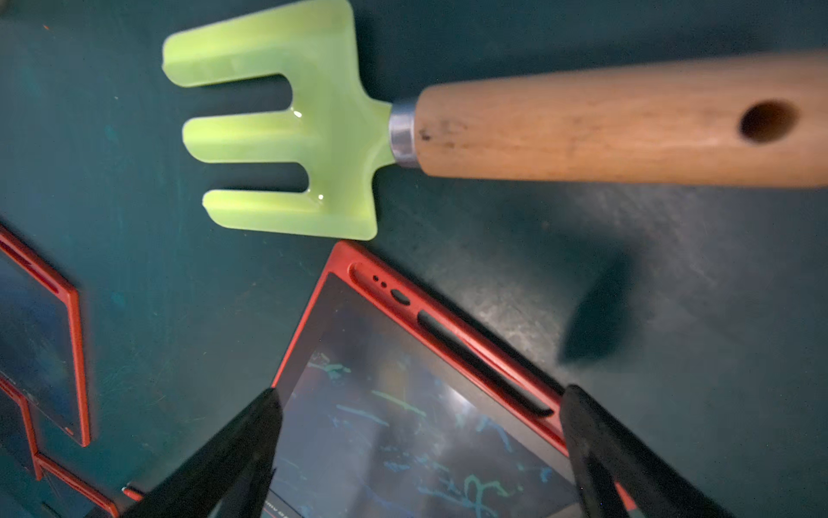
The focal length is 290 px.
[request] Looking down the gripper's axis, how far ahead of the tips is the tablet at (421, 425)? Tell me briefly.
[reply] Looks like 26mm.
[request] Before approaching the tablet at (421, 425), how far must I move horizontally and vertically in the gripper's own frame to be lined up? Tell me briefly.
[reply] You'd move 2mm right and 47mm down.
